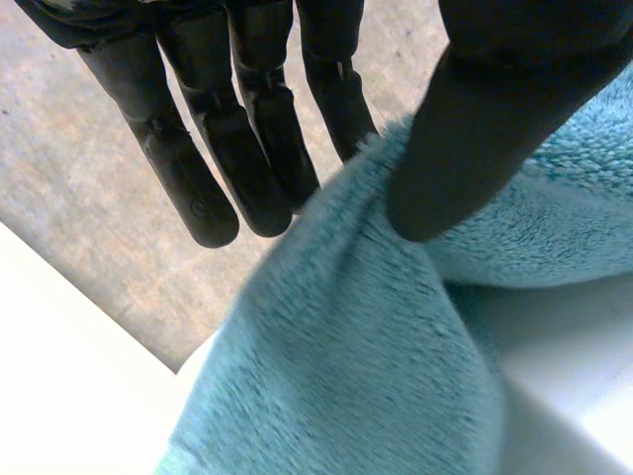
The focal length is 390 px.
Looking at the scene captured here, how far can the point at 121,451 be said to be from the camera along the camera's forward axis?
1.482ft

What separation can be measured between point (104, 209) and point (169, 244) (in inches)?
4.50

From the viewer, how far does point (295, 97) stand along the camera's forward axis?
2.117 feet

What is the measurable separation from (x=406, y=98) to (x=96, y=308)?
63.4 cm

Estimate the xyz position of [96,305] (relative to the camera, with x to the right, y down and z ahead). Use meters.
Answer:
(-0.365, 0.107, 0.637)

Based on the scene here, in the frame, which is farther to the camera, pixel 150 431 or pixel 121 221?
pixel 121 221

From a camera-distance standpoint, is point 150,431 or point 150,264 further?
point 150,264

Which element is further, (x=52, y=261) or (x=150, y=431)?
(x=52, y=261)

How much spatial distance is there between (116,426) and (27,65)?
525mm

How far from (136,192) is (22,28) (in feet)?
0.898

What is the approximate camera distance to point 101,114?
59.5 cm

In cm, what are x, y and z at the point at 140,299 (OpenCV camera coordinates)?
(-29.8, 9.9, 65.3)

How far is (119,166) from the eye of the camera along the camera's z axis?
61.2 cm

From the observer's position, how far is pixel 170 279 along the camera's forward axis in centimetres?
65.8

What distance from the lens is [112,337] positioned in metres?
0.603

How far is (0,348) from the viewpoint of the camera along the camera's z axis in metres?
0.432

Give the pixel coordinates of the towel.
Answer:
(376,376)

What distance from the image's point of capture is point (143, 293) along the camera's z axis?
2.141ft
